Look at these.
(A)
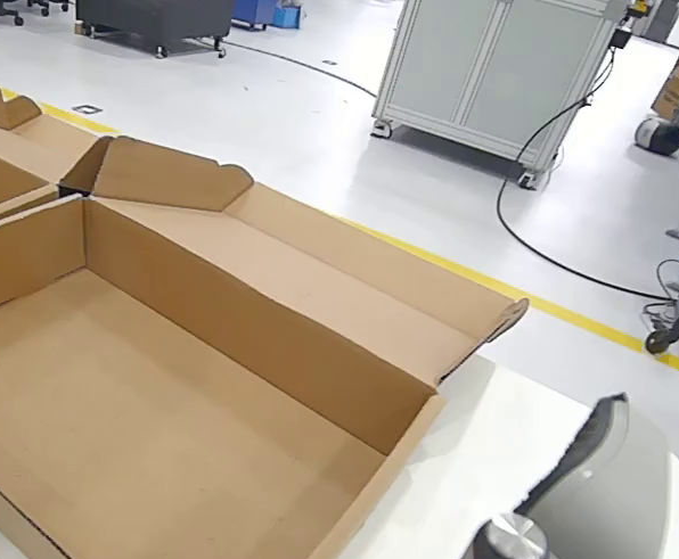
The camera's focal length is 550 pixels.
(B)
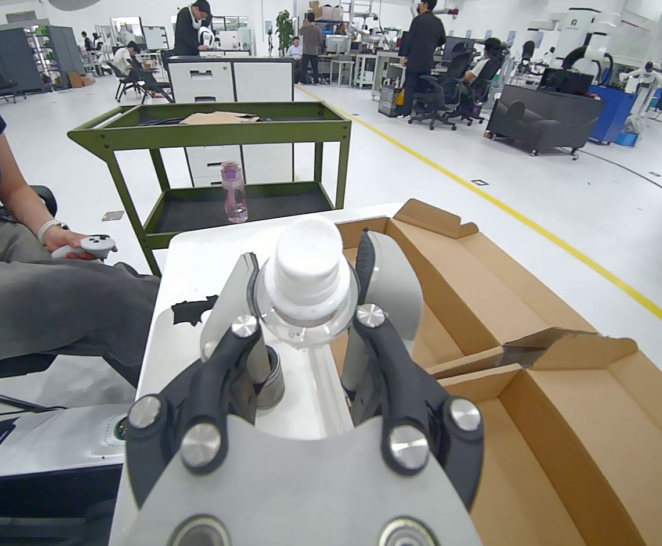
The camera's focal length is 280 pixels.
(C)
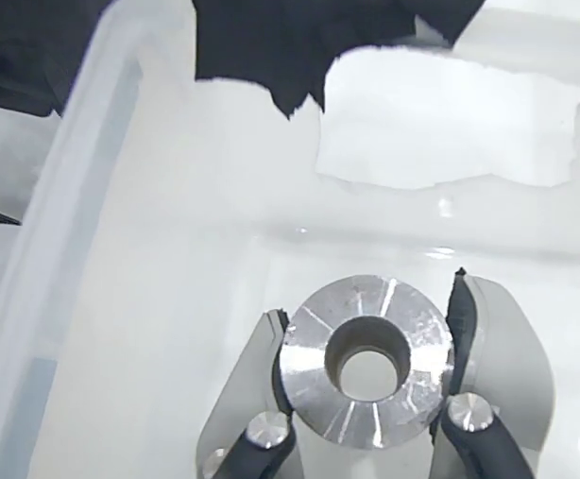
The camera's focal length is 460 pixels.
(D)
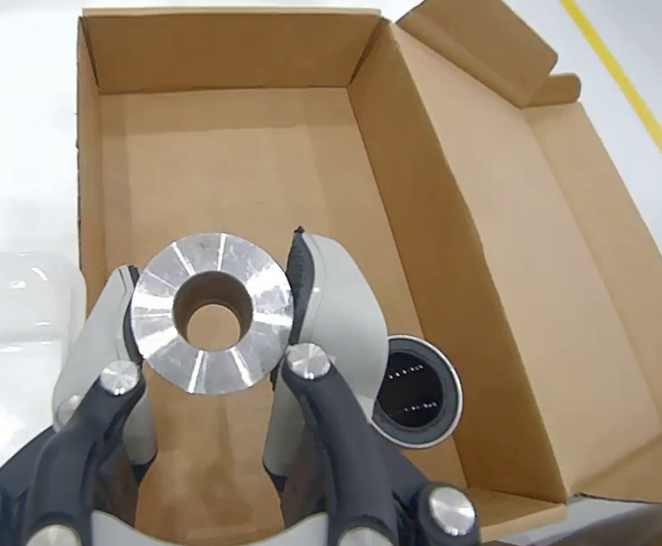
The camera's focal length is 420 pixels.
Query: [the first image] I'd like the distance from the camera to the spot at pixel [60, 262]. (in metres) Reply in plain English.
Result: Maybe 0.4 m.
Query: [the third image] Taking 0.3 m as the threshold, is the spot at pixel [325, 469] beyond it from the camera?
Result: no
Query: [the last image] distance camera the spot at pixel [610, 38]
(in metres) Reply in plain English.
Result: Around 1.8 m.
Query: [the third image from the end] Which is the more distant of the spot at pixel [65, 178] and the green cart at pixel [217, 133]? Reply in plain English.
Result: The spot at pixel [65, 178] sits farther back.
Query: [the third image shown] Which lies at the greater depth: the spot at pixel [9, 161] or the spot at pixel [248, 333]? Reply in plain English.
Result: My answer is the spot at pixel [9, 161].
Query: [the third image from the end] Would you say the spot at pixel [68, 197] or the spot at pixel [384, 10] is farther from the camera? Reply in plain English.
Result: My answer is the spot at pixel [384, 10].
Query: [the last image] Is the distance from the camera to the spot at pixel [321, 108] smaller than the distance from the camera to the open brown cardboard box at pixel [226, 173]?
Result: no
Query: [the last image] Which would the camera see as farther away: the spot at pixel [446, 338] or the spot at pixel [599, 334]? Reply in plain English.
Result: The spot at pixel [599, 334] is further away.
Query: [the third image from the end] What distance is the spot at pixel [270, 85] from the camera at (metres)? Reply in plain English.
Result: Looks like 1.6 m.
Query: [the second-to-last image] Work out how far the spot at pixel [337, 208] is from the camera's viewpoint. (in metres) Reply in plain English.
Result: That's 0.2 m.
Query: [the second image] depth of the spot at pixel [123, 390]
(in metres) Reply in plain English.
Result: It's about 0.9 m away.
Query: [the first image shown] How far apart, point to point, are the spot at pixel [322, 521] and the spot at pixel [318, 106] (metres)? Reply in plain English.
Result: About 3.5 m, straight-line.
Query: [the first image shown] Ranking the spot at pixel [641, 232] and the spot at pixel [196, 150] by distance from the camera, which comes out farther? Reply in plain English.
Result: My answer is the spot at pixel [641, 232].
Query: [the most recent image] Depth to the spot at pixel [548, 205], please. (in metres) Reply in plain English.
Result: It's roughly 0.4 m from the lens.
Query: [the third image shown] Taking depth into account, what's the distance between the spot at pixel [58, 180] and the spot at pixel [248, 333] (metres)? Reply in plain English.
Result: Around 0.1 m.
